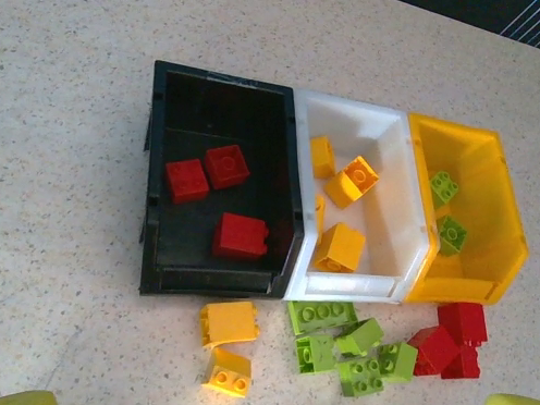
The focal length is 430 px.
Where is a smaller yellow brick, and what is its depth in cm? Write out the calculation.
Pixel: (321, 149)
Edge pixels: (321, 136), (324, 177)
Size in the image = sqrt((324 - 321)^2 + (177 - 136)^2) = 41 px
True size ≈ 4.1 cm
Depth = focal length * true size / size in the image = 430 * 4.1 / 41 = 43.0 cm
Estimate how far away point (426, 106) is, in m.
0.54
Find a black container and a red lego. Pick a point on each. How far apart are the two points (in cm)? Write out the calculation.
Black container: pixel (203, 109), depth ≈ 38.2 cm
Red lego: pixel (224, 163), depth ≈ 39.8 cm
Offset across the image ≈ 4.9 cm
Depth offset = 39.8 - 38.2 = 1.6 cm
Distance = sqrt(offset across the image^2 + depth offset^2) = sqrt(4.9^2 + 1.6^2) = 5.2 cm
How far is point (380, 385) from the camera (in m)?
0.38
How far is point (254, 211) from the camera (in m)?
0.41
